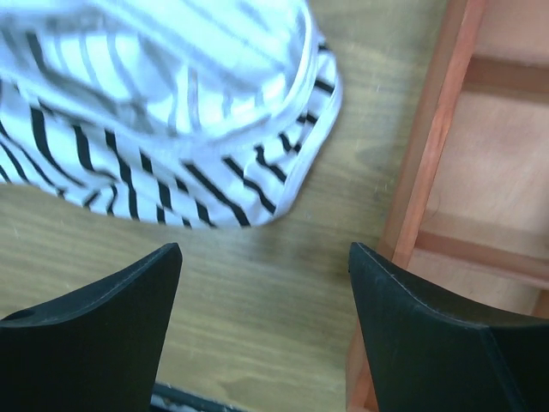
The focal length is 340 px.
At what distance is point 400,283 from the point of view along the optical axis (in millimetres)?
96

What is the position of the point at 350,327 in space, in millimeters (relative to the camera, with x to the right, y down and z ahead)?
(46, 74, 208)

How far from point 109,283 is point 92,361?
2.5 centimetres

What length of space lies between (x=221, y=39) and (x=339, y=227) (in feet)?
0.386

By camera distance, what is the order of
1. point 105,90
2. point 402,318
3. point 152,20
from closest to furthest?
point 402,318 < point 152,20 < point 105,90

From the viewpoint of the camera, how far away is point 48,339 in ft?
0.212

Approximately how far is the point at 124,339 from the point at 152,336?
0.069 ft

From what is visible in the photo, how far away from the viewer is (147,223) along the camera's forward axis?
22.4cm

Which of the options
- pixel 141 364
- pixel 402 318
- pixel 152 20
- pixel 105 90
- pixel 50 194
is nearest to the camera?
pixel 402 318

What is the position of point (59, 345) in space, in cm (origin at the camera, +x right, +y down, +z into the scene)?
(-4.4, 2.8, 6.8)

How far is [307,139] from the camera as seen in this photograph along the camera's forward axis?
0.181m

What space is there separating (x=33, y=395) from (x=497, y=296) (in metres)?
0.208

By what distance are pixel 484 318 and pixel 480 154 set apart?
0.135 m

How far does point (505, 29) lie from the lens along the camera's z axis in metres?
0.164

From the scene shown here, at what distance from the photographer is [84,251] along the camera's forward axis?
238 mm

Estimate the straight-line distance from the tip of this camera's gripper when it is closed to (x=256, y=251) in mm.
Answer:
64

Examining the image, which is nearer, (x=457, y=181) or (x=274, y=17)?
(x=274, y=17)

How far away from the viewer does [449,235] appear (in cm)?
18.4

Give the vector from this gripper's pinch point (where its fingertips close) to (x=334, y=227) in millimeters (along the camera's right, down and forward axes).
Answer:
(40, -8, 51)

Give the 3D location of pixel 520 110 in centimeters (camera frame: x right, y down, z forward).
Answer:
(12.3, -4.9, 16.8)

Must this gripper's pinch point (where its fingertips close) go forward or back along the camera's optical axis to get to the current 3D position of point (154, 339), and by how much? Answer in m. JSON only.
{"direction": "back", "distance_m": 0.031}

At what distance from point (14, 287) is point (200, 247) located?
0.528ft

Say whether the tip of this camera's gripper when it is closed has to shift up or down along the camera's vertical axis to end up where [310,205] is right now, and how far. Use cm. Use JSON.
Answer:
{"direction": "up", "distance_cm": 2.1}

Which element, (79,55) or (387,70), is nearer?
(79,55)

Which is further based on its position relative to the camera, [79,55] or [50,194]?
[50,194]

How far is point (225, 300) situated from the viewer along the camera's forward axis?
0.728 feet

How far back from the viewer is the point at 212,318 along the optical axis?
0.226 metres
